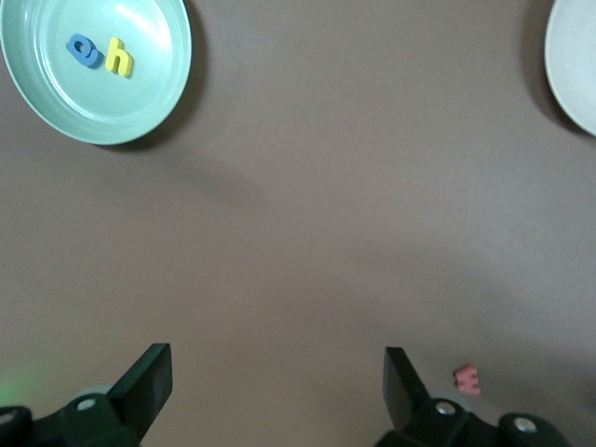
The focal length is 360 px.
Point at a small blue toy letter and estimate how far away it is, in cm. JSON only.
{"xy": [81, 47], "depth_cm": 38.0}
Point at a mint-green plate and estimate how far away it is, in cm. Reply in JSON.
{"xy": [98, 106], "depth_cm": 39.1}
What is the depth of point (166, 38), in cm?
36.9
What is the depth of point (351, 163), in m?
0.391
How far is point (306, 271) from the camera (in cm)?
42.3
